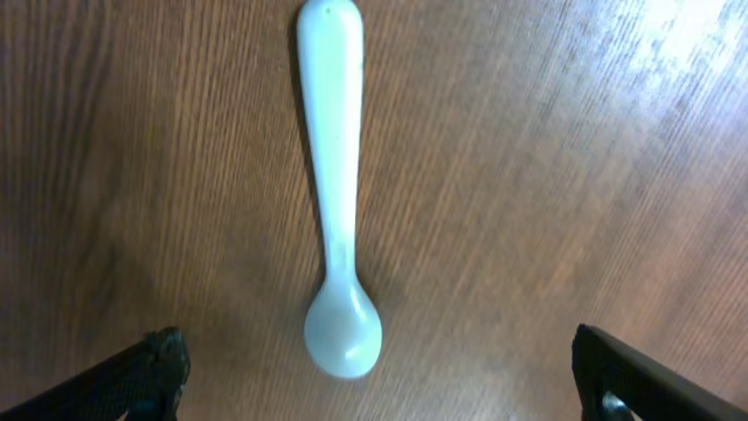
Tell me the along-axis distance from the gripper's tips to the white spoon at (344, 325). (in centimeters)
About 5.4 centimeters, forward only.
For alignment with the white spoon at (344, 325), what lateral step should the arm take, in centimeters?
Just about 1.1 centimeters to the left.
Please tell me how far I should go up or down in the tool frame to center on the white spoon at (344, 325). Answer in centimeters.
Shift 4.0 centimeters down.
